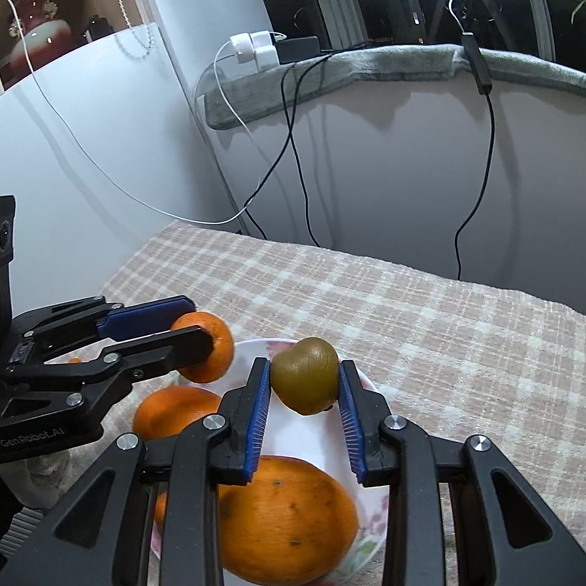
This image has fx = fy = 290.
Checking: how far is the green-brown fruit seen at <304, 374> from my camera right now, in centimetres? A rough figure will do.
11 centimetres.
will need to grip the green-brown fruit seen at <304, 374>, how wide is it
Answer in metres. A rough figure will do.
0.03 metres.
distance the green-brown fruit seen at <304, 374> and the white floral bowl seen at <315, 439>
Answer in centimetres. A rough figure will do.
8 centimetres.
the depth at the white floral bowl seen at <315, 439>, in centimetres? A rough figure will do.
17 centimetres.
